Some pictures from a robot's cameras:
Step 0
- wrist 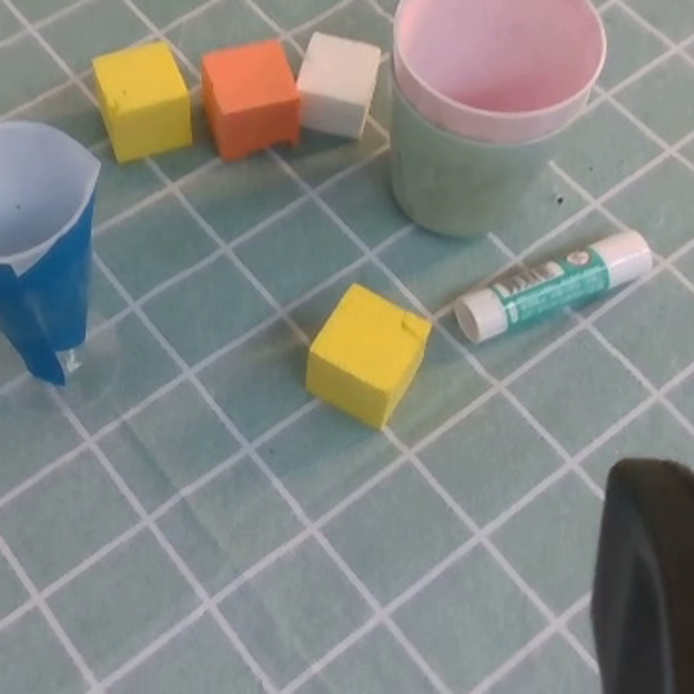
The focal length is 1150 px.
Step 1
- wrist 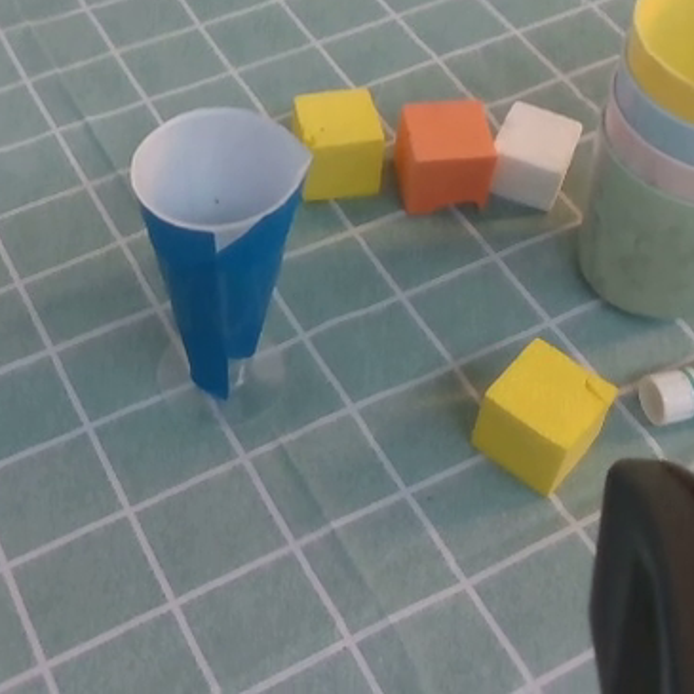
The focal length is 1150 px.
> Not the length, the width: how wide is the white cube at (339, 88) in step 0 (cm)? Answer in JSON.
{"estimate_cm": 3.4}
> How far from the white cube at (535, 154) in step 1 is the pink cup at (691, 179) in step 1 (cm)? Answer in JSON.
{"estimate_cm": 10.7}
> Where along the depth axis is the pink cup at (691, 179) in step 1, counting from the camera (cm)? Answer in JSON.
{"estimate_cm": 40.3}
